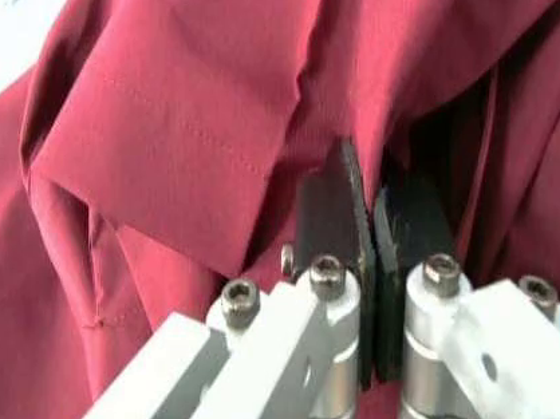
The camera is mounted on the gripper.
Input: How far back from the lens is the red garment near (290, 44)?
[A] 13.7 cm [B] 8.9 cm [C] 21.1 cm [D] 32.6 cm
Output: [A] 13.7 cm
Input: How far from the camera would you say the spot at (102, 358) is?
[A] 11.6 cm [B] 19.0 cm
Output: [B] 19.0 cm
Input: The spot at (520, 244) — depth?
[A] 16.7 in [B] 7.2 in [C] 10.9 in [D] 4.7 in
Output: [D] 4.7 in
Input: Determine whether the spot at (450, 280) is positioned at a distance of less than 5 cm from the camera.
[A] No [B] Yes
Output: [A] No
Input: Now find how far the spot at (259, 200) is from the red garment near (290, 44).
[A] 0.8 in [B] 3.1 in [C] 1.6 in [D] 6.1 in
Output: [C] 1.6 in
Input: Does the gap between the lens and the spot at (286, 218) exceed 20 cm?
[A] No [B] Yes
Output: [A] No
